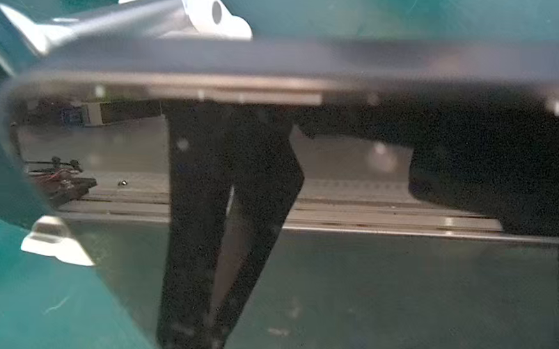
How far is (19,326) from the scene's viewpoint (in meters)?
0.197

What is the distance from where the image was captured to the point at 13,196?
17.6 centimetres

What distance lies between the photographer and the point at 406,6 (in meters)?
0.190

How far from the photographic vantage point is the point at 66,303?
0.635 feet

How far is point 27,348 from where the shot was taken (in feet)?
0.630

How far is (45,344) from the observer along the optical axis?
0.625 ft

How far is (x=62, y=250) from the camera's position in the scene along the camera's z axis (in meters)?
0.188

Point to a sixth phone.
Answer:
(374, 336)

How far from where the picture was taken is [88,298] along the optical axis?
191 mm
